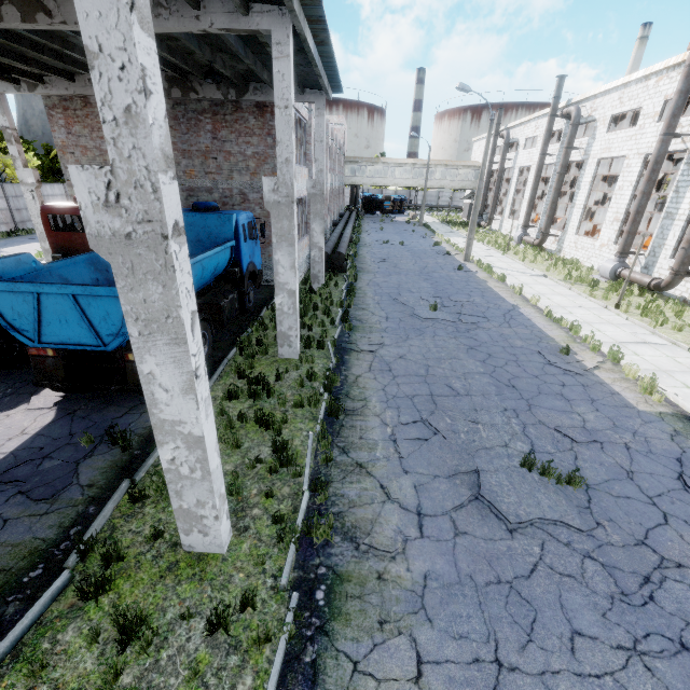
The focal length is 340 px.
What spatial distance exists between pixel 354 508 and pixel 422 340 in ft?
23.9

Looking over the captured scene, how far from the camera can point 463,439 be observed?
7254mm

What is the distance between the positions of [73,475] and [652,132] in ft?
97.2

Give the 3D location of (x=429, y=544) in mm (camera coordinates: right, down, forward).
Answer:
(1257, 2971, 5125)

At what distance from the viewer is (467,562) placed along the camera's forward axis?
491 cm

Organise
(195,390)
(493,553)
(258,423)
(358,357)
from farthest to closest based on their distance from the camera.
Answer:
1. (358,357)
2. (258,423)
3. (493,553)
4. (195,390)

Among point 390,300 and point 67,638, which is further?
point 390,300

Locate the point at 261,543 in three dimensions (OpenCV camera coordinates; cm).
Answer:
(-122, 291, 505)

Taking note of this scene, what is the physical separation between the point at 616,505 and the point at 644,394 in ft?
15.9

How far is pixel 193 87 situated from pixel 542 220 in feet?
96.5

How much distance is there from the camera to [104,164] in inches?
608

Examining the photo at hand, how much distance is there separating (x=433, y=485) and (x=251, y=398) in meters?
4.58

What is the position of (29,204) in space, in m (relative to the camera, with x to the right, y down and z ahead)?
(-14.27, -6.37, 15.61)

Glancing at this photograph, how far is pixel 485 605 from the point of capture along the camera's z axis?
14.5 ft

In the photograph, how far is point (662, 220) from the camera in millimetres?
18578

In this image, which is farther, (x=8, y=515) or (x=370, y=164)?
(x=370, y=164)

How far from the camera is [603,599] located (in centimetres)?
452

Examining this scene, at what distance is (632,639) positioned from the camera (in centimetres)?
412

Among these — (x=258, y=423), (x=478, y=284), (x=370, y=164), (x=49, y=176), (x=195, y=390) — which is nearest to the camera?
(x=195, y=390)

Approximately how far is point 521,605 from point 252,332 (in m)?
10.0

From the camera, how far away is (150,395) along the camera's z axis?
3791 mm

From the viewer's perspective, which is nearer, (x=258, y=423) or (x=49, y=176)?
(x=258, y=423)

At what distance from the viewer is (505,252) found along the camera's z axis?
27.1 metres
